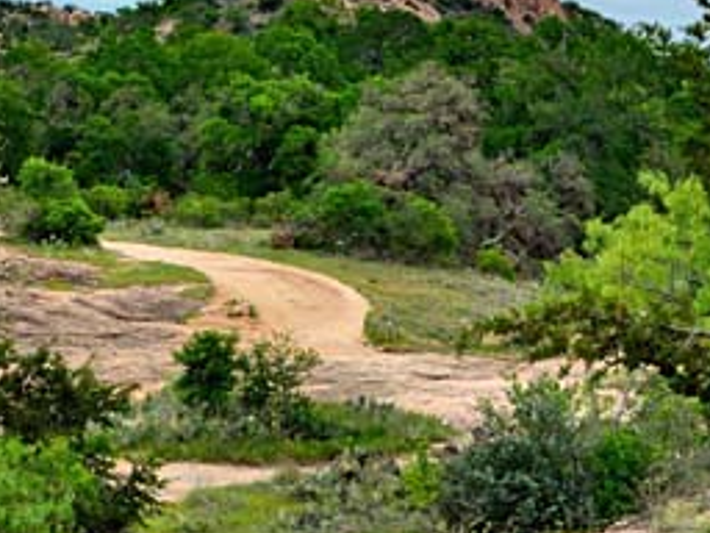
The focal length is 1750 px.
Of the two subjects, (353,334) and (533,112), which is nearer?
(353,334)

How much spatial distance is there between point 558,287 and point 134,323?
434 inches

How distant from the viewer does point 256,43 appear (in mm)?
72190

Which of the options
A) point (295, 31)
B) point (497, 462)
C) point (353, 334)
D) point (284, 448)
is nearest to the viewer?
point (497, 462)

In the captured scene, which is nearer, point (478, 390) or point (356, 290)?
point (478, 390)

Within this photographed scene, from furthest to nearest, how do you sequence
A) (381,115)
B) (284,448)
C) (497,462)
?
(381,115) → (284,448) → (497,462)

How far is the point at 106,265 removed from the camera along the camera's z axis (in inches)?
1293

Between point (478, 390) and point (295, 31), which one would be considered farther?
point (295, 31)

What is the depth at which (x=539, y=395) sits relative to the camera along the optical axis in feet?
59.4

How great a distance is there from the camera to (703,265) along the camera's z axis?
18.0 m

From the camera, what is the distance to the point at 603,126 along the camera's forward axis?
169 feet

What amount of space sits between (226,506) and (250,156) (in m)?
31.3

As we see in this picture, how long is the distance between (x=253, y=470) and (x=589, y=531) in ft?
22.7

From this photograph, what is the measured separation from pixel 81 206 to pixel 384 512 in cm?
1833

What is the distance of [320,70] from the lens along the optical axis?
67790 millimetres

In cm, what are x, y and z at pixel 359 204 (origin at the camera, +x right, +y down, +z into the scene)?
(9, -142, 4039)

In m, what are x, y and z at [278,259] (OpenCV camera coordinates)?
(-1.66, -0.15, 38.06)

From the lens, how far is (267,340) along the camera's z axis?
2838 cm

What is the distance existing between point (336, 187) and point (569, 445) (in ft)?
78.9

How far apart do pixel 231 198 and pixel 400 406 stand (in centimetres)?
2349

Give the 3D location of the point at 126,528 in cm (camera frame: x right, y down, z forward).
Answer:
(-222, 255, 1685)

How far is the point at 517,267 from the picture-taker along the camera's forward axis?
144 feet

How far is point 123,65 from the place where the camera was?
211 feet
